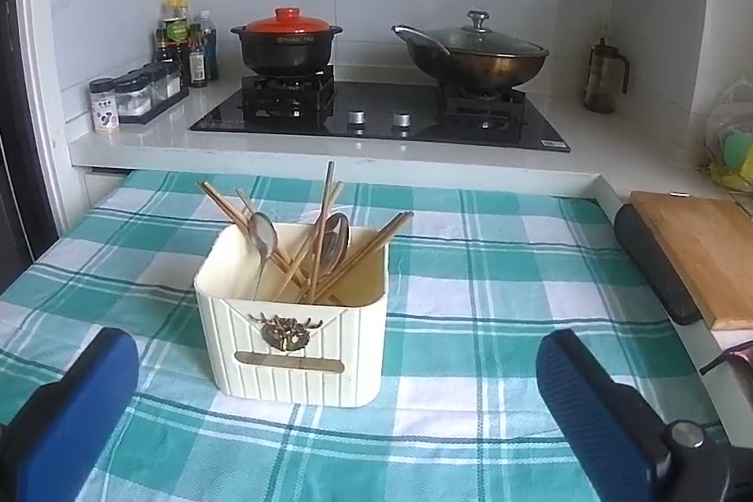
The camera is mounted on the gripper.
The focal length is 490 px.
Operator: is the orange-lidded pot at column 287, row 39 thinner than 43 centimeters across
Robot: Yes
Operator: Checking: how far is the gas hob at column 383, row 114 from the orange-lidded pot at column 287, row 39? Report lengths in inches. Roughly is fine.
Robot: Around 10 inches
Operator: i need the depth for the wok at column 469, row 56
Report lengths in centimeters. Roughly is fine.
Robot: Around 90 centimeters
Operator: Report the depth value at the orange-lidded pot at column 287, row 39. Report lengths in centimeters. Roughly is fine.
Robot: Around 100 centimeters
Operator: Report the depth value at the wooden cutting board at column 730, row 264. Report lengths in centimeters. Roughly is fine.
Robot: Around 47 centimeters
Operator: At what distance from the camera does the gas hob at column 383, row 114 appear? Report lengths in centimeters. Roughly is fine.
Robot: Around 104 centimeters
